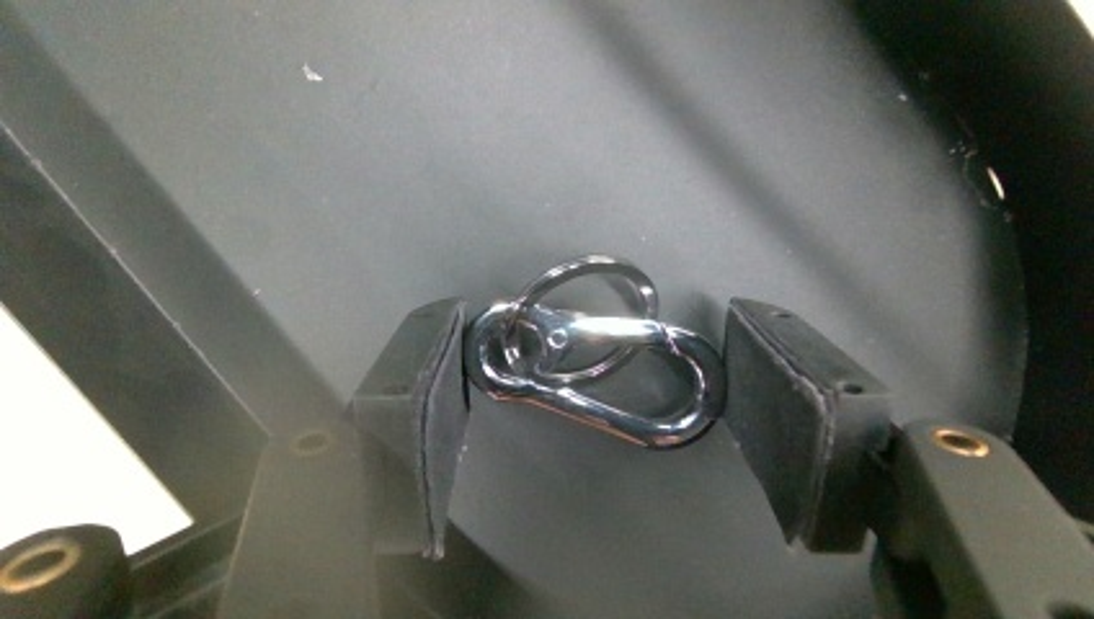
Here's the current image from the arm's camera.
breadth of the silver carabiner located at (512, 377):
4.1 centimetres.
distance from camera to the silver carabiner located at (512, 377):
9.4 centimetres.
